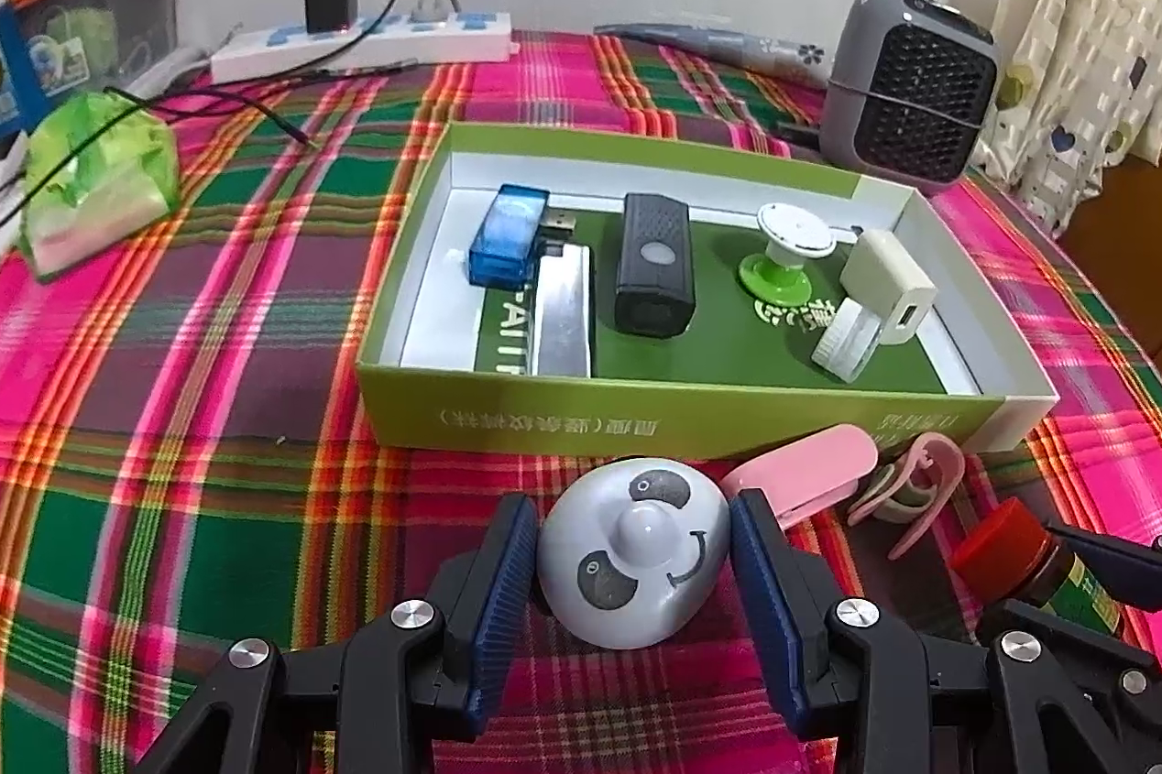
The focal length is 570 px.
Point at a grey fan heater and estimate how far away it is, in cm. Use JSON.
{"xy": [909, 90], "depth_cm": 28.8}
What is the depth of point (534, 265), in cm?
21.0
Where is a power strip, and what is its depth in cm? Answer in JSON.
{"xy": [364, 43], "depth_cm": 34.9}
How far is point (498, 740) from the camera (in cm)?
10.8
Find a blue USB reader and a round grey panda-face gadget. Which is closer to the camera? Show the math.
Blue USB reader: pixel (508, 234), depth ≈ 20.6 cm
Round grey panda-face gadget: pixel (634, 551), depth ≈ 10.5 cm
Depths: 10.5 < 20.6
Closer to the camera: round grey panda-face gadget
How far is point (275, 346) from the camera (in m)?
0.173
